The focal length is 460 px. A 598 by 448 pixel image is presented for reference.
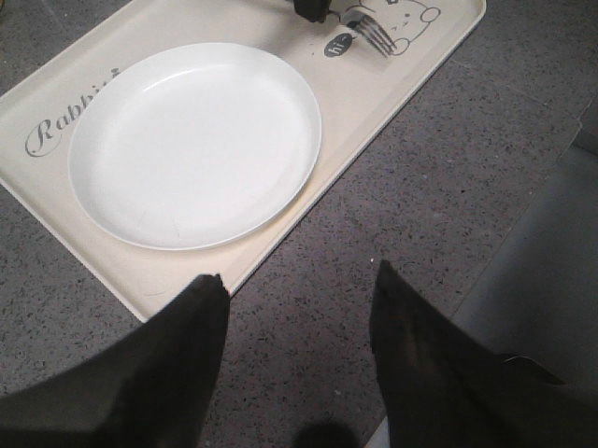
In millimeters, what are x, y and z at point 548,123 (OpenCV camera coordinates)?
(181, -58, 336)

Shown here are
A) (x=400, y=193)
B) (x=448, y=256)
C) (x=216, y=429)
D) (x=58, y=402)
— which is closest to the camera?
(x=58, y=402)

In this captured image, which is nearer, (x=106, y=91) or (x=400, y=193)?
(x=400, y=193)

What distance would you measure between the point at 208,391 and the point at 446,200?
0.800 feet

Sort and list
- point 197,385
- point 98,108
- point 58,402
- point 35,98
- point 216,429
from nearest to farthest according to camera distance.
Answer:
point 58,402 → point 197,385 → point 216,429 → point 98,108 → point 35,98

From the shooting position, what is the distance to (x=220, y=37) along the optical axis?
0.410 m

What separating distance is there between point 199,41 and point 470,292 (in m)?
0.306

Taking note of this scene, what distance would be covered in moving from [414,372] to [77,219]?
0.297 metres

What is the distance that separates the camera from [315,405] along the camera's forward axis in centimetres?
25.8

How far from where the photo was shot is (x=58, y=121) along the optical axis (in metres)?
0.377

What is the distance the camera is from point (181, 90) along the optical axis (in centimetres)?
37.8

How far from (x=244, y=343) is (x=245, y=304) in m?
0.024

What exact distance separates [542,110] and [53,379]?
361mm

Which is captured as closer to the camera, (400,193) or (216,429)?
(216,429)

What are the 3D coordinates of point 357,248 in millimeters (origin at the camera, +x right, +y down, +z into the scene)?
(38, 30, 301)

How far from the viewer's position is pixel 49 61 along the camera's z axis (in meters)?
0.418

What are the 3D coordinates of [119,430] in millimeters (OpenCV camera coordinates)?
(-25, 32, 64)

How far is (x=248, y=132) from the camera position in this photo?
0.351 meters

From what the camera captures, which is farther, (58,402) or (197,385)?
(197,385)

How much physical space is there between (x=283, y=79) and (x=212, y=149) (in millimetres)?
79

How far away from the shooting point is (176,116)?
0.365 m

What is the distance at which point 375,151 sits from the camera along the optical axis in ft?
1.107

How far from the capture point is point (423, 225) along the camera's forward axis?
0.305 m
